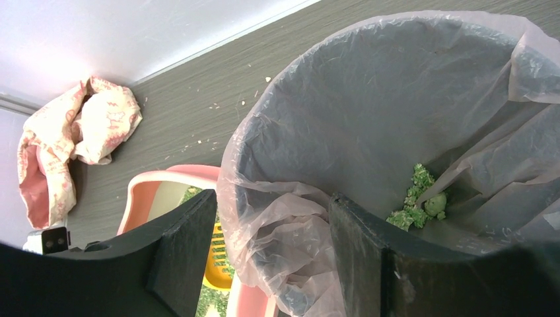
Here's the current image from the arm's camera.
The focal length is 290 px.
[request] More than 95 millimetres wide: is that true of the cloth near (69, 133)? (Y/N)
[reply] Y
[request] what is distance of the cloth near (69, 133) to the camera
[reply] The cloth near (69, 133) sits about 64 centimetres away.
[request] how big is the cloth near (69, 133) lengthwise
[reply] 35 centimetres or so.
